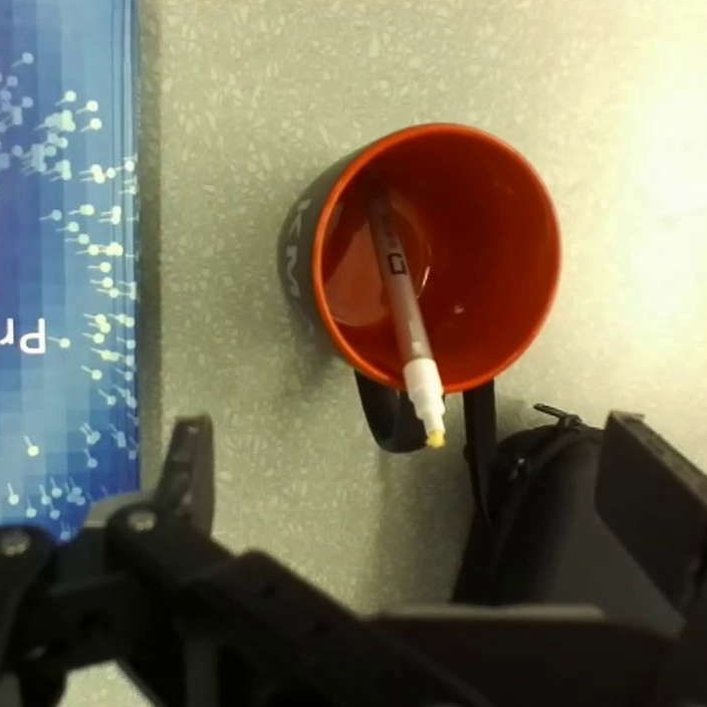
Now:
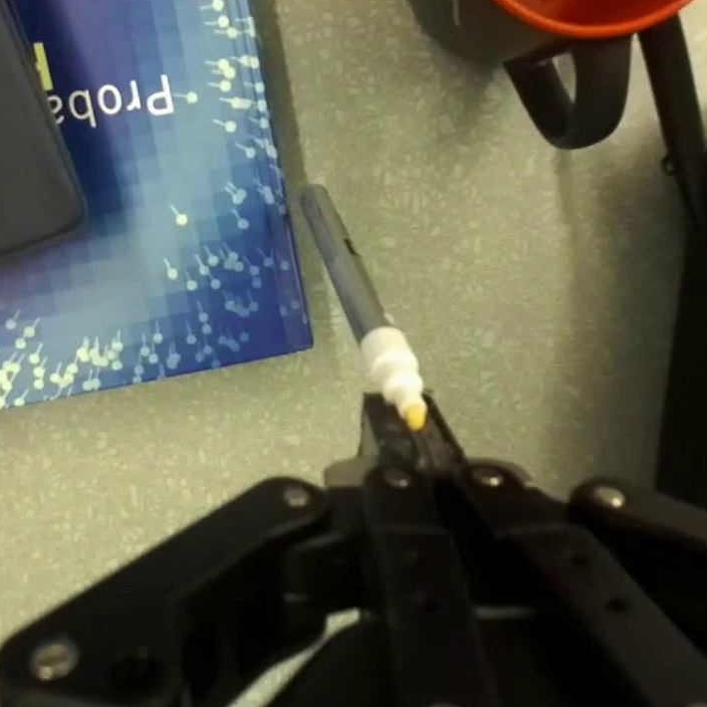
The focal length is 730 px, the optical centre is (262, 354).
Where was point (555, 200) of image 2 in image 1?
[375, 460]
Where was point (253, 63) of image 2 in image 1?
[128, 322]
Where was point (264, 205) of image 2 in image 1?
[115, 448]
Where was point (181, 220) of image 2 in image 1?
[32, 451]
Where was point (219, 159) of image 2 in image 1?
[80, 402]
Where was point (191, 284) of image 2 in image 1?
[31, 511]
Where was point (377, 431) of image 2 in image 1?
on the gripper
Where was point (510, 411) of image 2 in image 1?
hidden
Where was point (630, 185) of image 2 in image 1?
[438, 457]
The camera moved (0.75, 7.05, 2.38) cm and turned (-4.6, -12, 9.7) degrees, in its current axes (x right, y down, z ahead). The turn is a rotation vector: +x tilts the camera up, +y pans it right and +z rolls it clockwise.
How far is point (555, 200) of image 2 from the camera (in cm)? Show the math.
Match in image 1: (375, 460)
Lens distortion: small
Without the rotation = (375, 460) rotated by (4.6, 12, -9.7) degrees = (550, 370)
Shift in y = 370 - 200 = 170 px
Pixels from centre = 370 - 354 = 16 px
Depth = (focal length * move down - pixels from centre * move ahead) / shift = (730 * 7.05 - 16 * 2.38) / 170 = (5146.5 - 38.08) / 170 = 5108.42 / 170 = 30.0 cm
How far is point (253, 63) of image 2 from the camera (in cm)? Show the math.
Match in image 1: (128, 322)
Lens distortion: small
Without the rotation = (128, 322) rotated by (4.6, 12, -9.7) degrees = (273, 274)
Shift in y = 274 - 63 = 211 px
Pixels from centre = 274 - 354 = -80 px
Depth = (focal length * move down - pixels from centre * move ahead) / shift = (730 * 7.05 - (-80) * 2.38) / 211 = (5146.5 - (-190.4)) / 211 = 5336.9 / 211 = 25.3 cm
